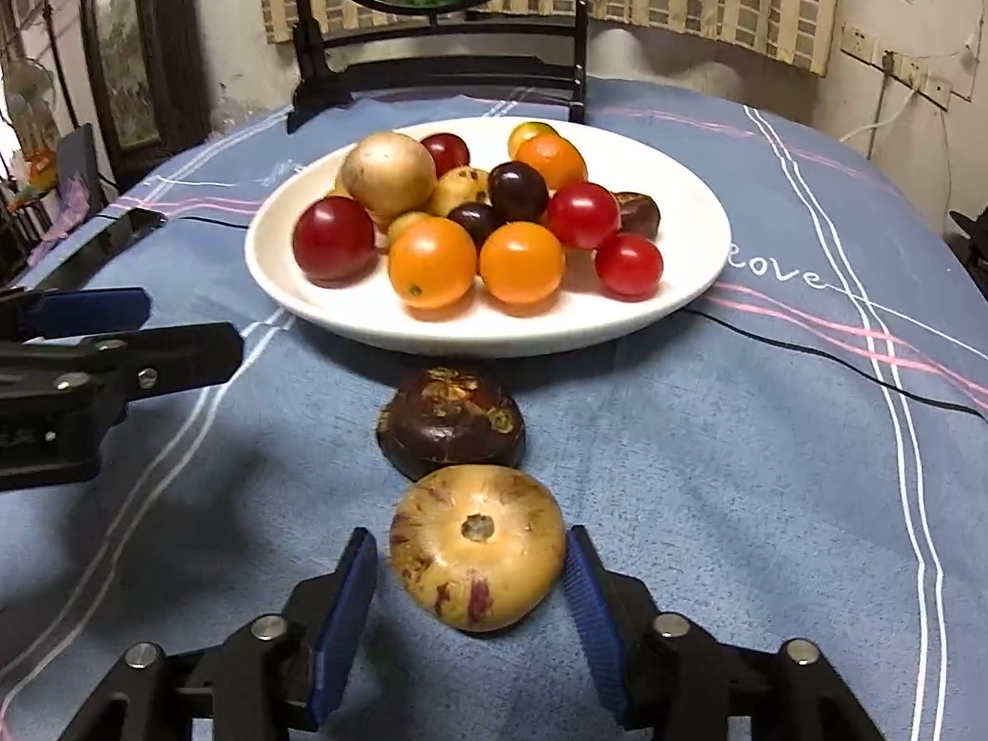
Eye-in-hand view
Is the orange at 431,262 less wide than 2 cm?
Answer: nope
From the orange at 431,262 to the red cherry-like fruit at 335,231: what is the 3D move in camera-relative left/right, up/down and forward/back? Give it in cm. Positive means right and down and forward.
Answer: -4.7, -2.5, 1.9
